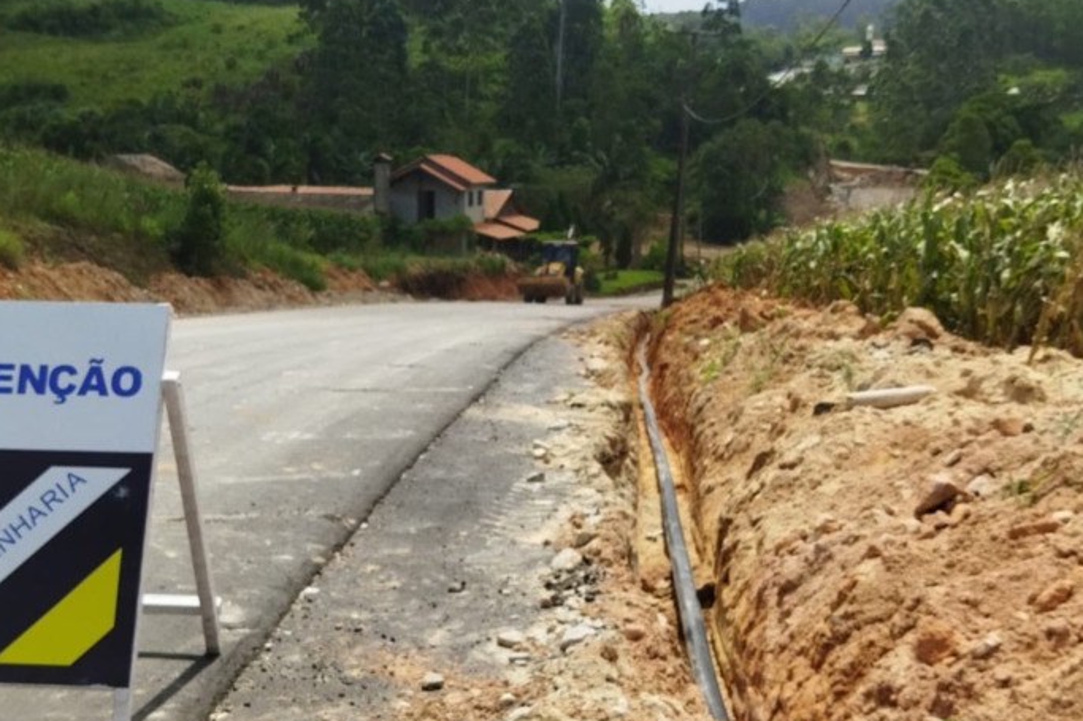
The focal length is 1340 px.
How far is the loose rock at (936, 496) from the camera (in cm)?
619.9
